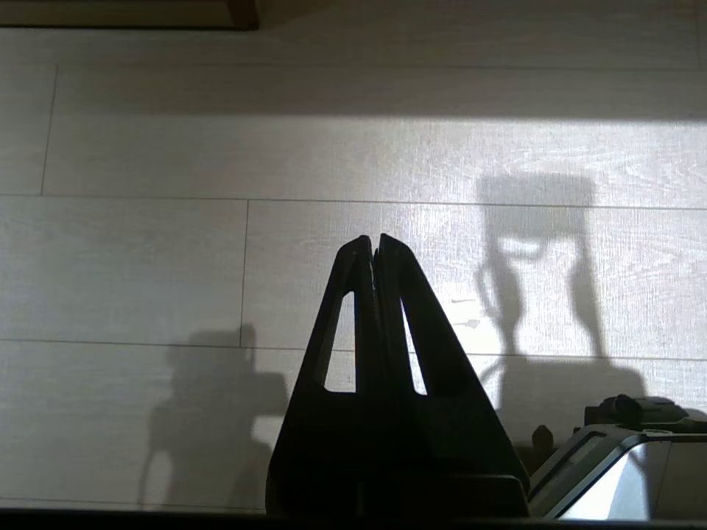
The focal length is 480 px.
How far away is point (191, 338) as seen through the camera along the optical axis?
61.4 centimetres

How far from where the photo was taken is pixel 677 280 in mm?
634

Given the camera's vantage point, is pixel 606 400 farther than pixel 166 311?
No

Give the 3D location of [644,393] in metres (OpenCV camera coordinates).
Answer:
(0.364, 0.161, 0.613)

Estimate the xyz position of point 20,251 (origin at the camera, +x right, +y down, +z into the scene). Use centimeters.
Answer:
(-45.2, -1.9, 62.9)

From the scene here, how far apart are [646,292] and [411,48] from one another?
17.77 inches

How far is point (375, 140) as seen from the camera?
25.81 inches

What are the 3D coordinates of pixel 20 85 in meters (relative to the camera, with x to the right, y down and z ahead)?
(-0.474, -0.257, 0.661)

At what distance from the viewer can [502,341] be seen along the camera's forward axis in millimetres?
620

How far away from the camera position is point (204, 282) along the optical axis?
2.050 ft

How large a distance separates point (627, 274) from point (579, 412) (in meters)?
0.187

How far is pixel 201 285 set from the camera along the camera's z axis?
624mm

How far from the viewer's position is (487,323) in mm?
623

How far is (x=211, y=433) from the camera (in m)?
0.596

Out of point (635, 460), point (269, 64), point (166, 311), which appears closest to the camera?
point (635, 460)

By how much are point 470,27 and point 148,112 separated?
0.465m

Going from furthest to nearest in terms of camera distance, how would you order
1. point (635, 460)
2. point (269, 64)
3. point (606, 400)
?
point (269, 64) → point (606, 400) → point (635, 460)

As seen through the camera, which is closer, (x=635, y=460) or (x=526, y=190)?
(x=635, y=460)

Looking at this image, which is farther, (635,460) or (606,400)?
(606,400)

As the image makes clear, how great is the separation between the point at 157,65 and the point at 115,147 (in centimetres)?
13.1

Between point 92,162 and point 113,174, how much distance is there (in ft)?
0.118

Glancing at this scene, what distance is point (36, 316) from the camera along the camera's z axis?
2.021 feet

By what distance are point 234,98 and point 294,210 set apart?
0.600ft
